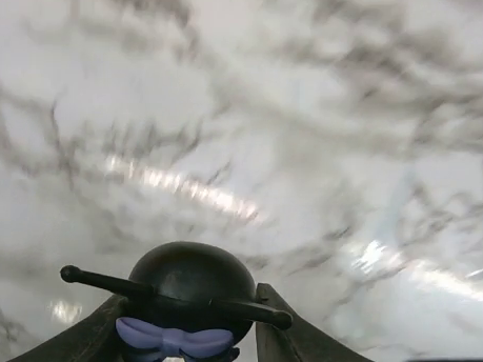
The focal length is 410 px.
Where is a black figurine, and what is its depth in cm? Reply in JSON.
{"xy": [189, 306], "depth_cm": 11.5}
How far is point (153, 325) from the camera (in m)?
0.116
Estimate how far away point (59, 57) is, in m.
0.261
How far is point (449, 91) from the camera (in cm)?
23.4
